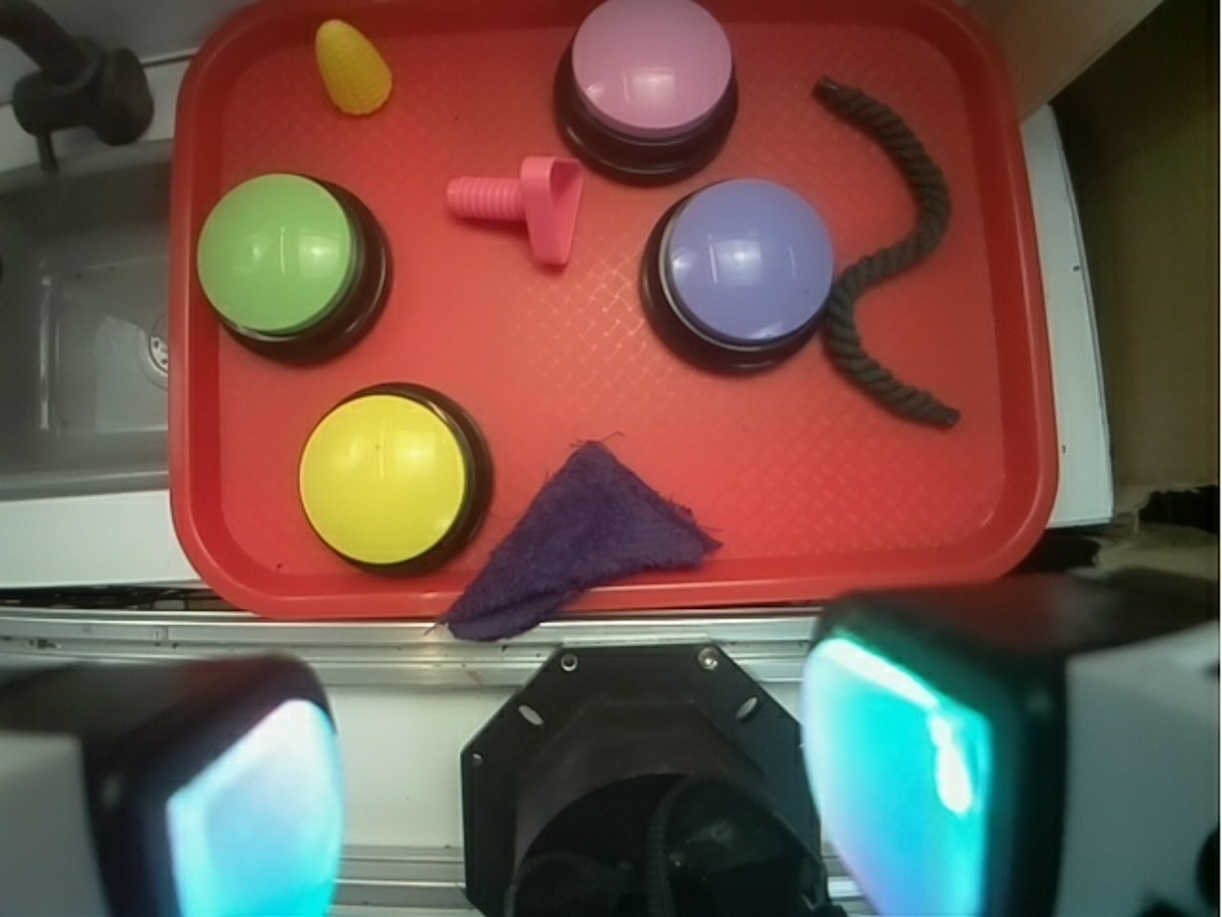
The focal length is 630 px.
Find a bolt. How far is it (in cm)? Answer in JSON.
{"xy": [526, 199], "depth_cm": 26.2}
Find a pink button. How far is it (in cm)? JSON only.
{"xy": [650, 75], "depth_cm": 26.7}
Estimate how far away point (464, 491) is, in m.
0.269
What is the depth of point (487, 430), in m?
0.293
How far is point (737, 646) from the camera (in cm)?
28.5
